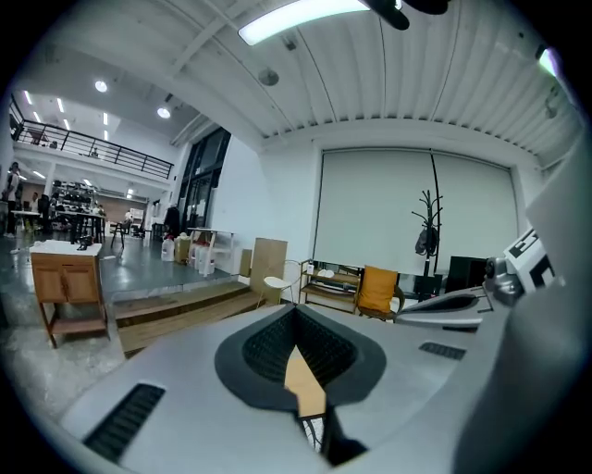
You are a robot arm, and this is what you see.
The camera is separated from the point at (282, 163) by 2.32 meters.
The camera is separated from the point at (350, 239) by 1.94 meters.
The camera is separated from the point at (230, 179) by 2.91 meters.
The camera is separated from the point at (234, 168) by 2.89 meters.
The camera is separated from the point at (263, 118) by 1.90 meters.
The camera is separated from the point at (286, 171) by 2.28 meters.
